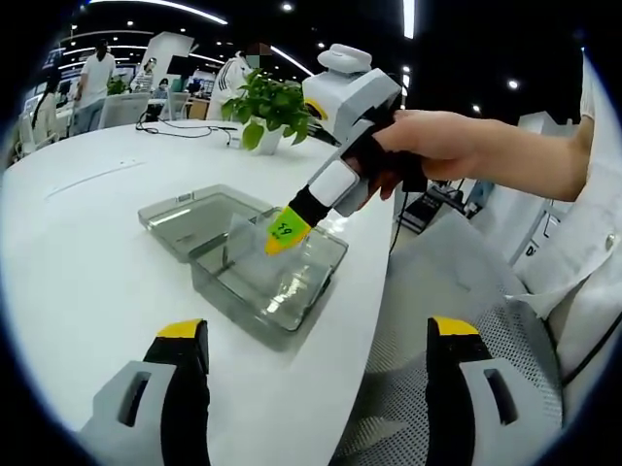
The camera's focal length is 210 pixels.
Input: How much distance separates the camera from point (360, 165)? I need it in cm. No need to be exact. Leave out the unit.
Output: 14
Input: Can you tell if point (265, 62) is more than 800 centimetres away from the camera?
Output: no
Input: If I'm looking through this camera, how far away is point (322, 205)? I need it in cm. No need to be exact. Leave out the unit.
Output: 15
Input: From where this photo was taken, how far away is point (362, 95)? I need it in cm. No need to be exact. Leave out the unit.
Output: 13
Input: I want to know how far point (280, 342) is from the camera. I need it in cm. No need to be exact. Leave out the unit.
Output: 17
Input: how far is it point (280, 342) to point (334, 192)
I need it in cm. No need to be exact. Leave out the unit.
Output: 14
